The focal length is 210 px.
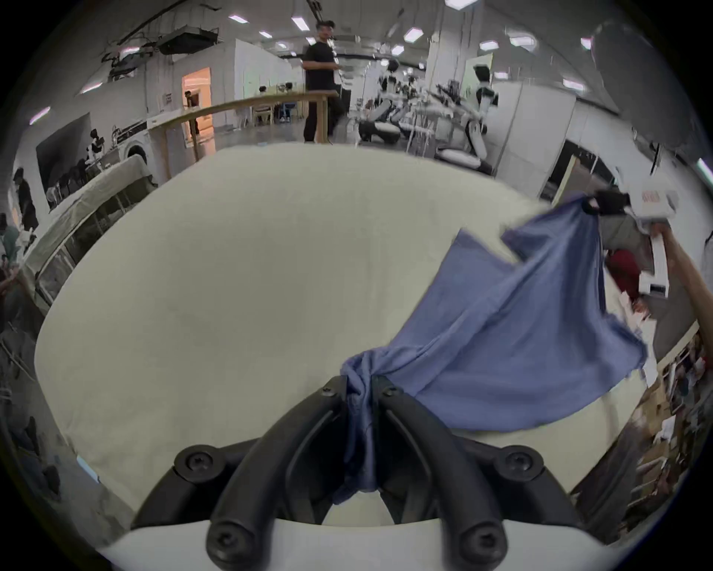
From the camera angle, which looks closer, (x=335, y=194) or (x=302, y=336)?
(x=302, y=336)

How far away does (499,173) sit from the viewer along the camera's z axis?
8.320ft

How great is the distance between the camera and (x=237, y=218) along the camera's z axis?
1.125ft

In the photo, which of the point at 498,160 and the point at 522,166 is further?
the point at 498,160

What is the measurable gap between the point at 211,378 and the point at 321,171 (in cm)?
55.6

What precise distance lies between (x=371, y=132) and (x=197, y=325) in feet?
12.28

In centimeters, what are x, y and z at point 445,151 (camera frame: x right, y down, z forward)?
(104.2, -157.9, 201.5)

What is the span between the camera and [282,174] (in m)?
0.51

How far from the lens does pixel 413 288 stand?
0.867ft

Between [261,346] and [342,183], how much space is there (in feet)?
1.41

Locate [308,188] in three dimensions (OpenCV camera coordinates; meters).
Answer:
(-0.112, -0.223, 0.443)

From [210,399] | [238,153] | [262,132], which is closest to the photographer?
[210,399]

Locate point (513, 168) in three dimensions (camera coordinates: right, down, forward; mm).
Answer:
(2311, -1746, 2245)

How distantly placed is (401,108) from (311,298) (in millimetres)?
5129

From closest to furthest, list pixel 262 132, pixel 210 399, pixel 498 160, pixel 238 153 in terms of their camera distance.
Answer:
1. pixel 210 399
2. pixel 238 153
3. pixel 498 160
4. pixel 262 132

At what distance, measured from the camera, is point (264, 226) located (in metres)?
0.33

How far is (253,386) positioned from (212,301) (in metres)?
0.12

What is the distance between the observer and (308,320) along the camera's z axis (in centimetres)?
21.8

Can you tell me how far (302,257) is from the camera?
0.28m

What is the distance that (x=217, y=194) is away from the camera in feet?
1.36

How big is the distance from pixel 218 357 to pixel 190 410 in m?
0.06

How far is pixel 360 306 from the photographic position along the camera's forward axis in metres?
0.24

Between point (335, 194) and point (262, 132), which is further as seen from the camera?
point (262, 132)
